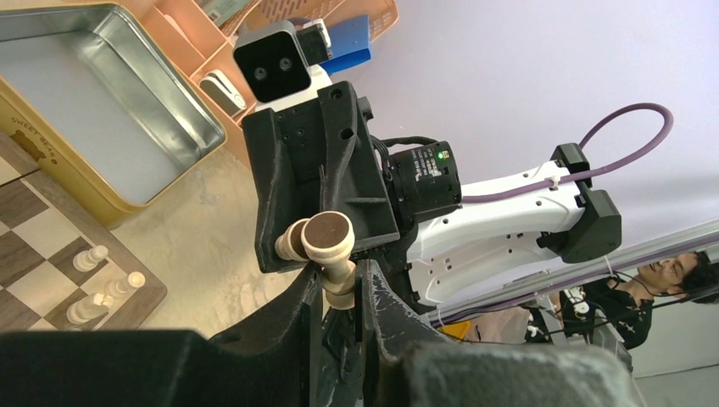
Q: distance between the spot at (190, 80) and the spot at (189, 286) in centimeters? Answer in a sentence.
The 3D distance between the spot at (190, 80) and the spot at (189, 286) comes to 25.8 centimeters.
Does the spot at (251, 192) or the spot at (189, 286) sit farther from the camera? Answer in a sentence.
From the camera's viewpoint, the farther of the spot at (251, 192) and the spot at (189, 286) is the spot at (251, 192).
Guess how far the spot at (380, 180) is from the lens. Report lengths in centimeters. Answer in a sentence.
In camera coordinates, the spot at (380, 180) has a depth of 21.2 centimeters.
Guess how far the spot at (130, 16) is from the lens. Report lengths in centimeters. Answer in a sentence.
The estimated depth of the spot at (130, 16) from the camera is 39.4 centimeters.
What's the z-distance of the spot at (687, 109) from the camera in centimeters? Answer in a sentence.
The spot at (687, 109) lies at roughly 64.3 centimeters from the camera.
Quick one: depth of the spot at (470, 107) in centimeters? Answer in a sentence.
The distance from the camera to the spot at (470, 107) comes out to 72.5 centimeters.
Find the depth of the spot at (190, 80). Report lengths in centimeters. Answer in a sentence.
The camera sees the spot at (190, 80) at a depth of 46.1 centimeters.
